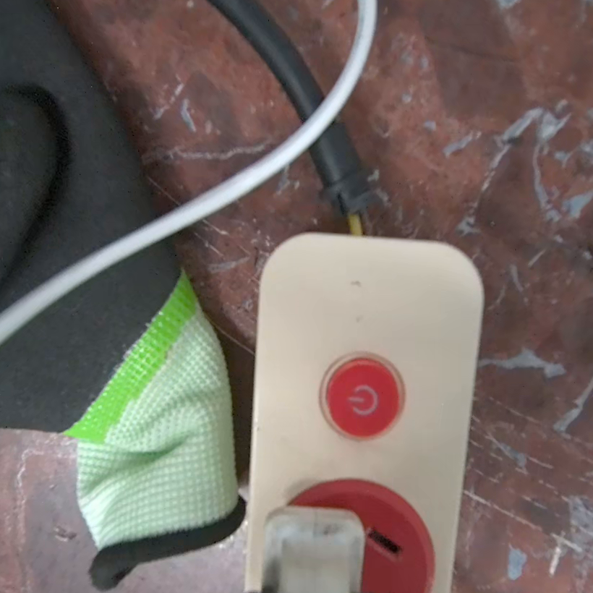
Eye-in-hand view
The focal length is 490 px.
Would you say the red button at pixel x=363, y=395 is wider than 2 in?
nope
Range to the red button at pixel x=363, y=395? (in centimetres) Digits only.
10
